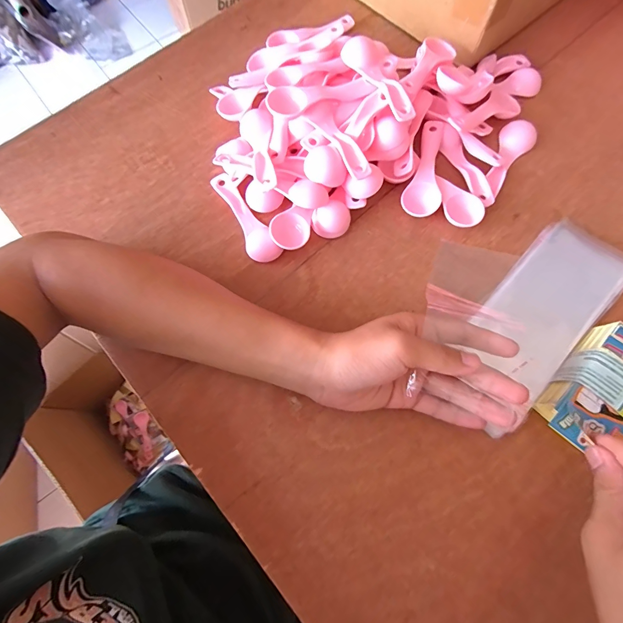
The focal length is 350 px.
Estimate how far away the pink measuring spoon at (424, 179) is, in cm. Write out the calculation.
Edges: (442, 122), (412, 216)
True size across the line of sight ≈ 9.9 cm
Size in the image = √((442 - 412)² + (216 - 122)²) = 99 px
Depth = focal length · true size / size in the image = 350 · 9.9 / 99 = 35.0 cm
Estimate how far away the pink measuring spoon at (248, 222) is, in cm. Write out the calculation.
Edges: (215, 177), (271, 261)
True size across the line of sight ≈ 9.8 cm
Size in the image = √((271 - 215)² + (261 - 177)²) = 101 px
Depth = focal length · true size / size in the image = 350 · 9.8 / 101 = 34.0 cm
